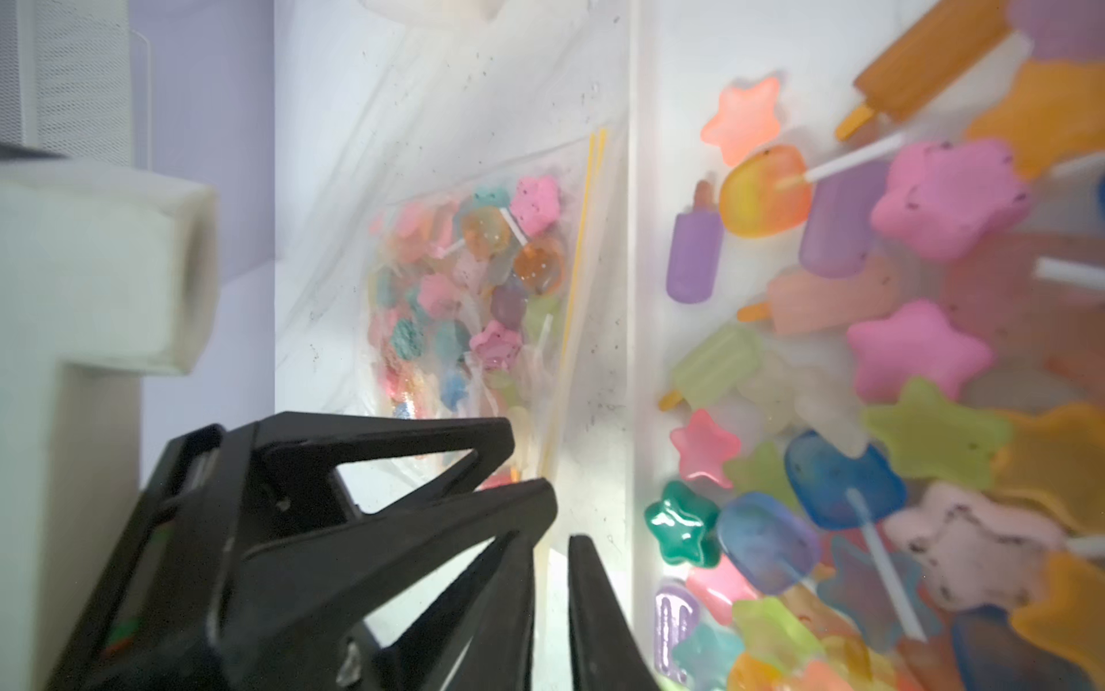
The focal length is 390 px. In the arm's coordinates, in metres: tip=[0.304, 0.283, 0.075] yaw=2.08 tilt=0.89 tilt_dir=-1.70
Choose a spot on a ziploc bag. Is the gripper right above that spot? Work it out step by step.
Ziploc bag: pixel (481, 262)
Spot straight below the gripper: (646, 504)
Gap right in the picture ≈ -0.092 m
Gap up in the picture ≈ 0.087 m
Picture right, in the arm's axes = (cos(yaw), sin(yaw)) = (cos(2.08), sin(2.08)) = (-0.487, 0.873)
Picture up, in the arm's axes = (-sin(yaw), cos(yaw)) = (-0.873, -0.487)
Move = gap right × picture right + gap up × picture up = -0.092 × (-0.487, 0.873) + 0.087 × (-0.873, -0.487) = (-0.031, -0.123) m
New position = tip + move = (0.304, 0.283) + (-0.031, -0.123) = (0.273, 0.160) m
Length of the move = √((-0.031)² + (-0.123)²) = 0.127 m
Lined up (within 0.02 m)? 0.127 ≥ 0.02, so no
